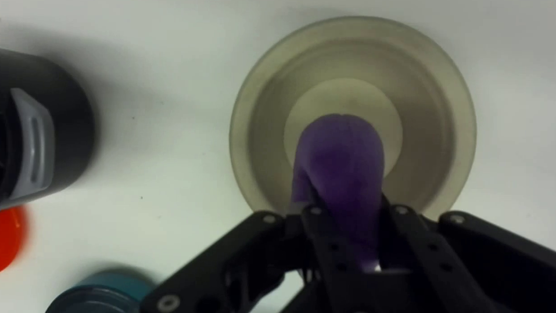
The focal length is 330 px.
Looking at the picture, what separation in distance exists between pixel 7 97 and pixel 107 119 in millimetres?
82

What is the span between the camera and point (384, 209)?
5.27 inches

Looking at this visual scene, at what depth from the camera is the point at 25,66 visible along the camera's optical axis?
211 millimetres

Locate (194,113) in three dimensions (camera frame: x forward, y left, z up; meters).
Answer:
(0.257, 0.065, 0.033)

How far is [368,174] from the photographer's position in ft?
0.455

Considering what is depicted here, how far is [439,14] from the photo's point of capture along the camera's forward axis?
230 mm

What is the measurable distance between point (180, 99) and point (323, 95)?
110 millimetres

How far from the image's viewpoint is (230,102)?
9.96 inches

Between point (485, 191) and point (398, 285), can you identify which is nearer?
point (398, 285)

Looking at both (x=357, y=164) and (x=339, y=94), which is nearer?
(x=357, y=164)

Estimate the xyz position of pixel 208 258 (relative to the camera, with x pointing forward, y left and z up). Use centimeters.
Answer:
(10.0, 2.1, -3.1)

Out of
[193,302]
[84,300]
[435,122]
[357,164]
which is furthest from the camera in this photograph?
[84,300]

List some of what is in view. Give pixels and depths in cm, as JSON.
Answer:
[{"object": "plushy", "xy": [343, 156], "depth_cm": 14.0}]

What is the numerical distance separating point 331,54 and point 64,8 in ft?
0.675

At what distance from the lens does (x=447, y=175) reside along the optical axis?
0.750 ft

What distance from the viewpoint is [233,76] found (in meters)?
0.249

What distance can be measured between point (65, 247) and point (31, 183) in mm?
118

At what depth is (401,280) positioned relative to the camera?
0.306 ft
